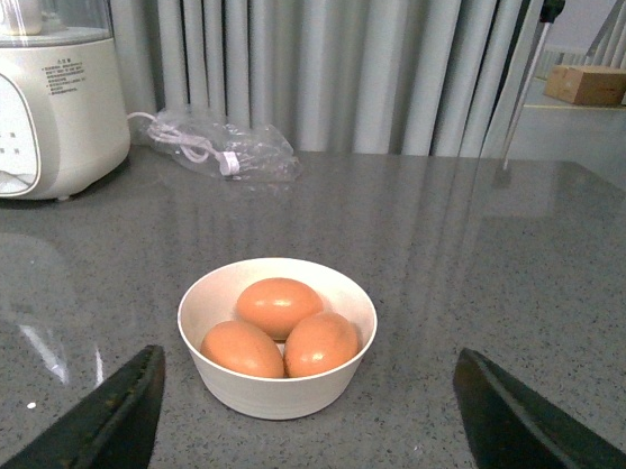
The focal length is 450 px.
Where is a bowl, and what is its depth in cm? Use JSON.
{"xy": [207, 303], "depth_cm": 29.3}
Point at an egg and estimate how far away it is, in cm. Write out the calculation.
Pixel: (323, 340)
Edges: (285, 354), (355, 331)
Span in the image = √((355 − 285)² + (354 − 331)²) = 74 px
Physical span ≈ 4.4 cm
Depth = focal length × physical span / span in the image = 450 × 4.4 / 74 = 26.8 cm
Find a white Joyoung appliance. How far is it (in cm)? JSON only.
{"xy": [17, 116], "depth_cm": 43.1}
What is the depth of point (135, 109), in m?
0.690
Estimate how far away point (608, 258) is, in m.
0.429
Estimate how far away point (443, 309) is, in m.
0.354
